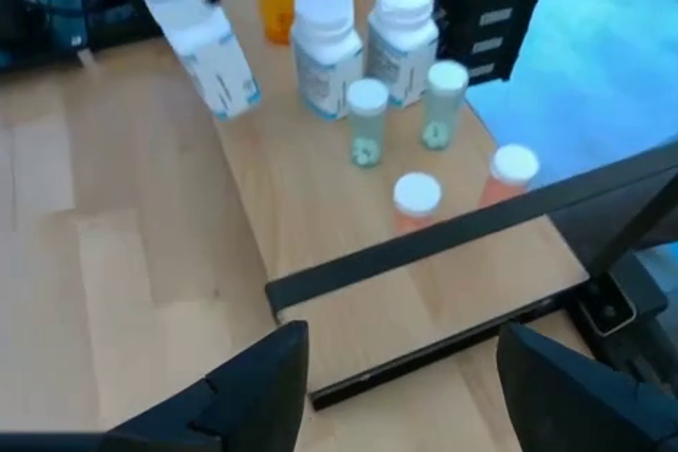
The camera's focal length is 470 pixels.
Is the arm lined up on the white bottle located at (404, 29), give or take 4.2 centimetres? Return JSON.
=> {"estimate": false}
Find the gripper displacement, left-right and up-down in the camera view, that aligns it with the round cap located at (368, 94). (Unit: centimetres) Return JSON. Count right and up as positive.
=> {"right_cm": -0.7, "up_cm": 5.6}
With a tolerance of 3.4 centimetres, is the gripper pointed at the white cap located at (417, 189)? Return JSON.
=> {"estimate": true}
